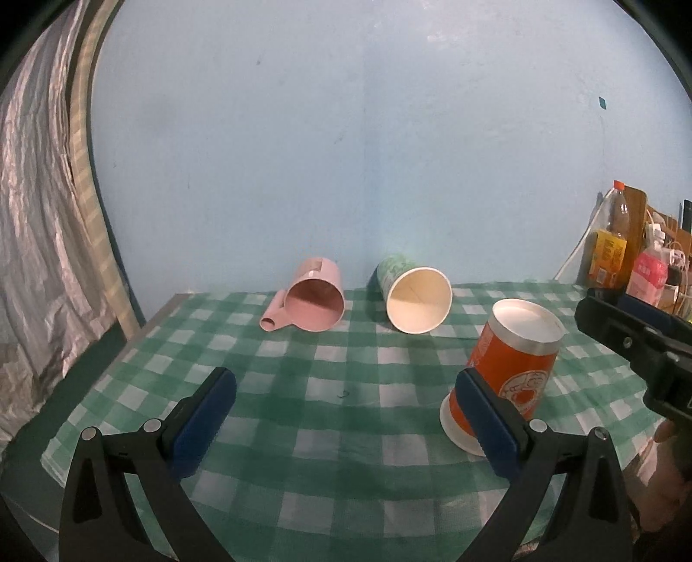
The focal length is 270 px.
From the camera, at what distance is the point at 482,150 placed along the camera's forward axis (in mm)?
342

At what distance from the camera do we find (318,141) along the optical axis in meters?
0.338

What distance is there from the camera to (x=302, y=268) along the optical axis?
354 mm

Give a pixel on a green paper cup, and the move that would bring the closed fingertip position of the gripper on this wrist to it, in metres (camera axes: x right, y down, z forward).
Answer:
(415, 298), offset (0.102, -0.024, 0.237)

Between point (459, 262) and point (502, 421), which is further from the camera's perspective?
point (459, 262)

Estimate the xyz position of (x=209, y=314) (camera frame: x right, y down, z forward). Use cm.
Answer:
(-20.0, 3.5, 35.8)

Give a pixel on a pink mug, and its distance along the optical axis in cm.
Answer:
[314,298], 38.4 cm

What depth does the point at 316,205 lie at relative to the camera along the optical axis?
38.0 cm

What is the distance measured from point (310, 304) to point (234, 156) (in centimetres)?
25.3

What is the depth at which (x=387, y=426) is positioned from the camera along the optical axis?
0.648 ft

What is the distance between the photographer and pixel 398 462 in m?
0.165

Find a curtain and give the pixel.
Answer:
[39,216]

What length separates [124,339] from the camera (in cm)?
37.2

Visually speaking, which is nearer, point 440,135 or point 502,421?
point 502,421

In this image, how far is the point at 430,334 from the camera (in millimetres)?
317

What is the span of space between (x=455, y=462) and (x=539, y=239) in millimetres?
453

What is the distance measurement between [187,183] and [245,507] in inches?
17.06

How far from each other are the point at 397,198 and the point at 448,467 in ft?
1.154

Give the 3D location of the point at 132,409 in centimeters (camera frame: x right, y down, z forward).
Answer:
(-21.5, 12.0, 18.6)

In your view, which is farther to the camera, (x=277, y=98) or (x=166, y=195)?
(x=166, y=195)
